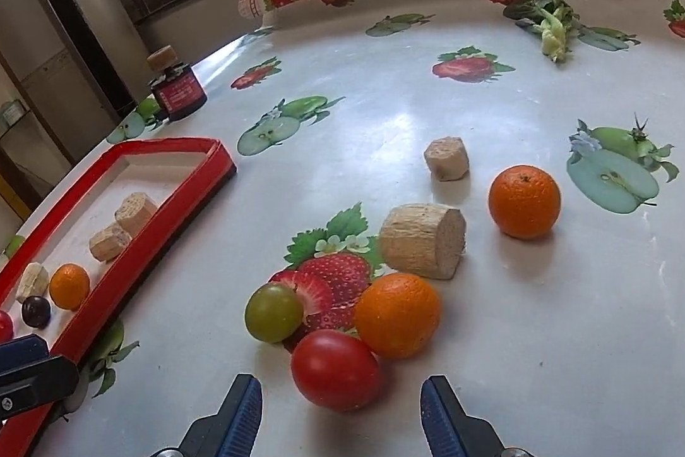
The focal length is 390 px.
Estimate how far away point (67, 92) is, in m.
1.58
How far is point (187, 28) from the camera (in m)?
1.54
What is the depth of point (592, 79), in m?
0.24
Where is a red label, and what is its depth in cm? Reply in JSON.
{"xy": [182, 91], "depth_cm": 39.9}
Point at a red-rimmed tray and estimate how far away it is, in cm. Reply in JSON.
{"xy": [119, 268], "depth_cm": 21.7}
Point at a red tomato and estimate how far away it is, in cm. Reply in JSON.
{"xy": [333, 368], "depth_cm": 13.6}
